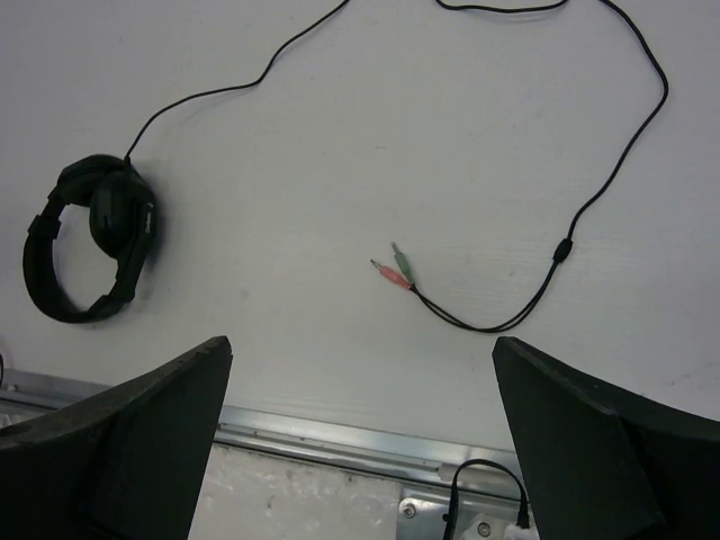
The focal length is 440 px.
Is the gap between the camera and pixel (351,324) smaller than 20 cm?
No.

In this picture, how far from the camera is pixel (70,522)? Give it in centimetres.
About 6.8 cm.

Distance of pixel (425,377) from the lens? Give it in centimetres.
About 39.0 cm.

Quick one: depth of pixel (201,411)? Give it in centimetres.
About 12.2 cm.

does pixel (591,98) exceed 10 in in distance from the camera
Yes.

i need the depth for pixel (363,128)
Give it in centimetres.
About 45.5 cm.

